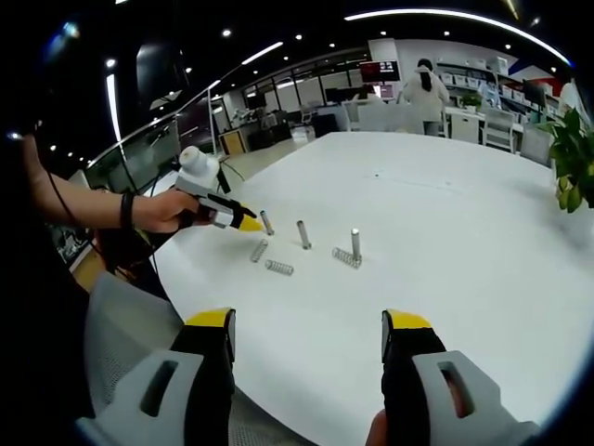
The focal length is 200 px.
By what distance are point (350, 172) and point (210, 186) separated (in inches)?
17.15

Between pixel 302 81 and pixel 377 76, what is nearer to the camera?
pixel 377 76

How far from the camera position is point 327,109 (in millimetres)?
4190

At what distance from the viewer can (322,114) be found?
169.38 inches

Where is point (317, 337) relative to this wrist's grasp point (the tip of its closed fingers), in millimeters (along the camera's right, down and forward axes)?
(13, 79, 98)

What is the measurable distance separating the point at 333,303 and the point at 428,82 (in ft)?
8.202

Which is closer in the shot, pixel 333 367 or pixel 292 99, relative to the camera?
pixel 333 367

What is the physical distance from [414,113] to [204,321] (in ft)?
4.839

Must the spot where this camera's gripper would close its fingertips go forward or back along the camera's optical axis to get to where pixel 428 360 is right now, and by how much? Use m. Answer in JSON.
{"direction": "back", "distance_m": 0.075}

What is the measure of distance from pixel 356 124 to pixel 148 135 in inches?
230.29

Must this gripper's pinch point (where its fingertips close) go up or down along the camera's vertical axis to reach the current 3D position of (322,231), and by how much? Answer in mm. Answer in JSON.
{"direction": "up", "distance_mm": 53}

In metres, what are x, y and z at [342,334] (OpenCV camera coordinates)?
(0.047, 0.136, 0.219)

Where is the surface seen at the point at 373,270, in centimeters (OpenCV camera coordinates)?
(10.7, 6.7, 28.7)

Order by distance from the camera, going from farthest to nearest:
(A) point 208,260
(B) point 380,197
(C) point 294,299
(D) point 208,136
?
(D) point 208,136
(B) point 380,197
(A) point 208,260
(C) point 294,299

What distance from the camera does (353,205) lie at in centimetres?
44.2

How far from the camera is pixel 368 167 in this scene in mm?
597

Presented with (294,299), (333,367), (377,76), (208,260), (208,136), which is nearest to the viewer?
(333,367)

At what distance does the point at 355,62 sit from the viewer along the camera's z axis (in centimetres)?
382.9

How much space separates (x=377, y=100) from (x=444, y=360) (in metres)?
2.528

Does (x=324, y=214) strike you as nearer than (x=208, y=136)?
Yes

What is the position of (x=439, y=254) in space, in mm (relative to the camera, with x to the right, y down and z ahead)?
(226, 45, 272)

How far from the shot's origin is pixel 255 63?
429.9 centimetres

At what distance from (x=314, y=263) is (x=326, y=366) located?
0.574 feet

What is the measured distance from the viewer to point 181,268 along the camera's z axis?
401 mm

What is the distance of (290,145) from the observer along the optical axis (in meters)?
4.412

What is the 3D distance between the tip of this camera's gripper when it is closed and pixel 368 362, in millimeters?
131

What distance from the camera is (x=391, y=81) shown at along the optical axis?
7.573ft
